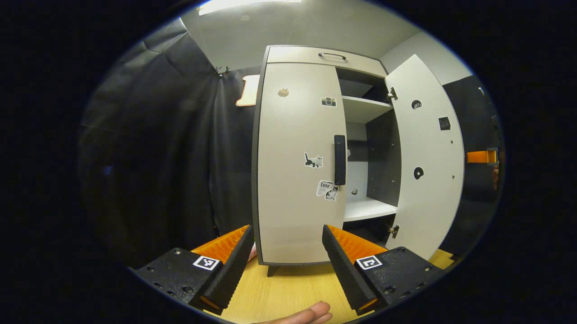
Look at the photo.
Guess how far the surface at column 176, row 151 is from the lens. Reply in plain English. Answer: The depth is 52.0 centimetres.
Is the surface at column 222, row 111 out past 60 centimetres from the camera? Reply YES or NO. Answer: YES
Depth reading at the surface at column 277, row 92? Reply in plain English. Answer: Looks like 38.7 centimetres.
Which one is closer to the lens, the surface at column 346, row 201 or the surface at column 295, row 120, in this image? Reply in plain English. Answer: The surface at column 295, row 120, I think.
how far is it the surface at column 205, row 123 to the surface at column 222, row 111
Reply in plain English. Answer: It comes to 15.4 centimetres.
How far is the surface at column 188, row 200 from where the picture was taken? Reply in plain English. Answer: I'd estimate 59.6 centimetres.
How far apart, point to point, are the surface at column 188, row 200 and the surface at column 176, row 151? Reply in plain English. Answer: Straight line: 28.9 centimetres.
